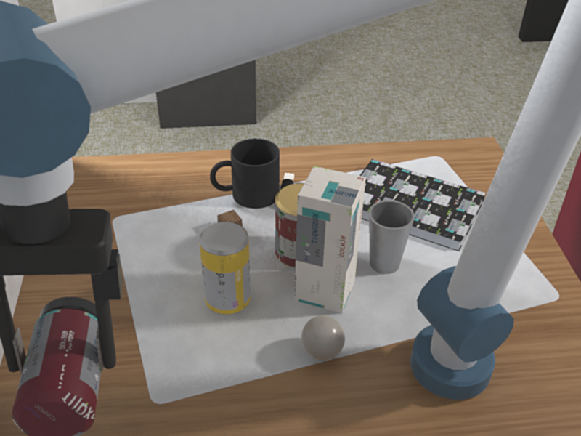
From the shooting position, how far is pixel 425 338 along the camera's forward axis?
908mm

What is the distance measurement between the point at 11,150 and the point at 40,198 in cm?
5.0

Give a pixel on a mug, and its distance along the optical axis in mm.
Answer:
(252,179), 1122 mm

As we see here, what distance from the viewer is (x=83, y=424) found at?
556 millimetres

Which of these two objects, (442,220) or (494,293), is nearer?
(494,293)

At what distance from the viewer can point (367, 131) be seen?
3038 mm

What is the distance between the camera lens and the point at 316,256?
93.3cm

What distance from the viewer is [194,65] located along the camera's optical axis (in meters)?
0.45

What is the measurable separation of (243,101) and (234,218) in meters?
1.95

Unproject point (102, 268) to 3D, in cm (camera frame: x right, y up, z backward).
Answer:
(-13.7, -3.7, -50.7)

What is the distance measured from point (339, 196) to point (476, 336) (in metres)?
0.23

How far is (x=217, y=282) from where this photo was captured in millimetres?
936

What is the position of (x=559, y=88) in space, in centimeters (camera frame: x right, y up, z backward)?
(25.2, 12.1, -65.2)

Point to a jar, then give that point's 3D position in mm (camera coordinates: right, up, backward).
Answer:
[60,371], at (-182, -122, -553)

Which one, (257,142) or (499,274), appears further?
(257,142)

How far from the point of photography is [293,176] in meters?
1.21

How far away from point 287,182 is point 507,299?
1.333 feet

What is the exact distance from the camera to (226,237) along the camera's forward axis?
3.024 ft

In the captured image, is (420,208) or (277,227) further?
(420,208)
